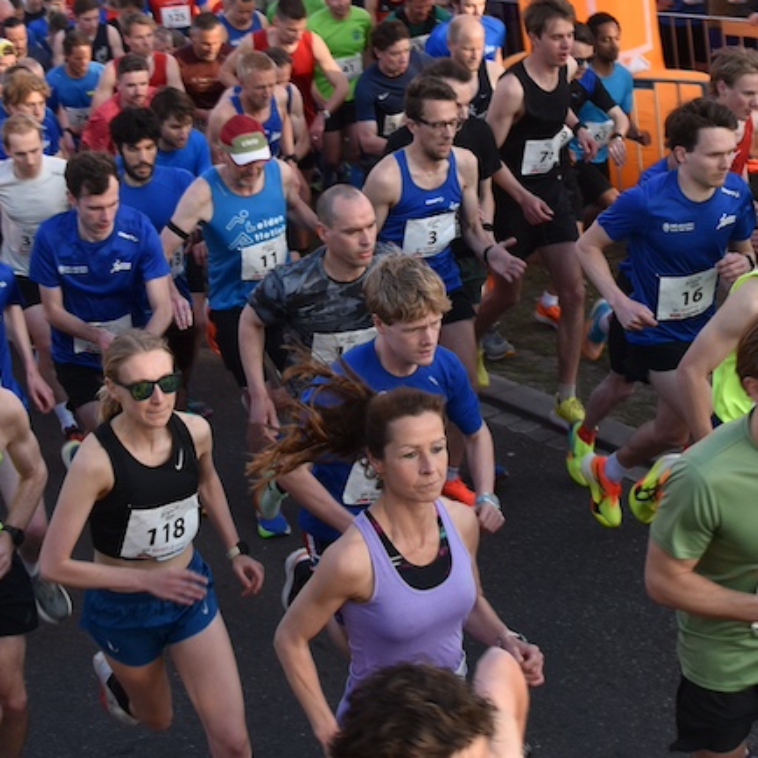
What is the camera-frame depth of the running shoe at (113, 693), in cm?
486.3
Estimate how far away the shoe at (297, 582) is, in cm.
529.4
